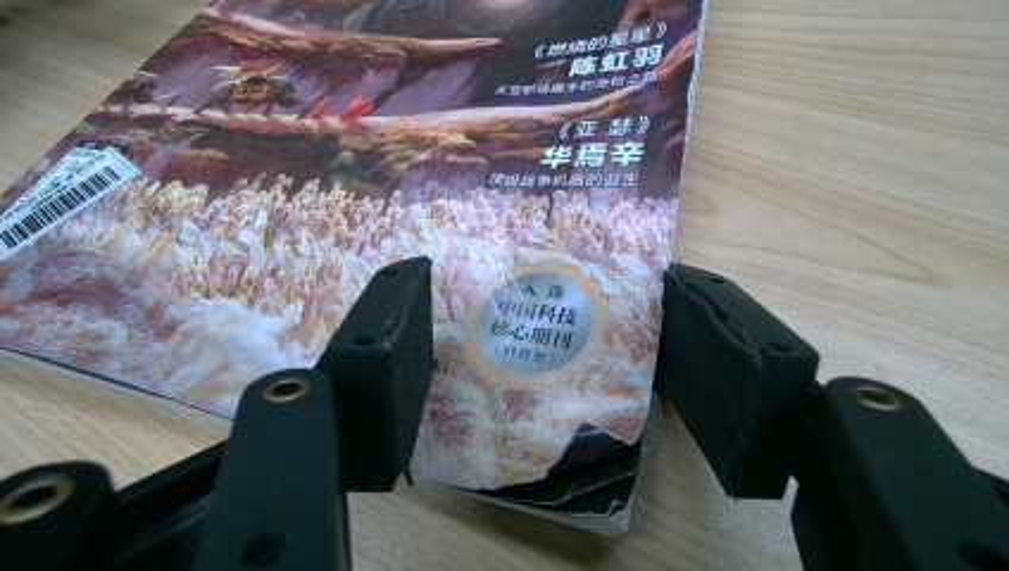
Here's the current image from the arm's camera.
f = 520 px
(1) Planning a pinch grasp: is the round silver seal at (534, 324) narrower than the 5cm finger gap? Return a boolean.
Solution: true
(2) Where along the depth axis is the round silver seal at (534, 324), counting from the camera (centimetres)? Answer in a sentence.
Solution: Relative to the camera, the round silver seal at (534, 324) sits at a depth of 9.8cm.
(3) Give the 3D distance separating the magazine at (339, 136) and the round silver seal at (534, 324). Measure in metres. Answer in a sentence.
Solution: Measured in 3D, the distance from the magazine at (339, 136) to the round silver seal at (534, 324) is 0.094m.
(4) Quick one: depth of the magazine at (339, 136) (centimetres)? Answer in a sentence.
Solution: The magazine at (339, 136) has a depth from the camera of 15.4cm.
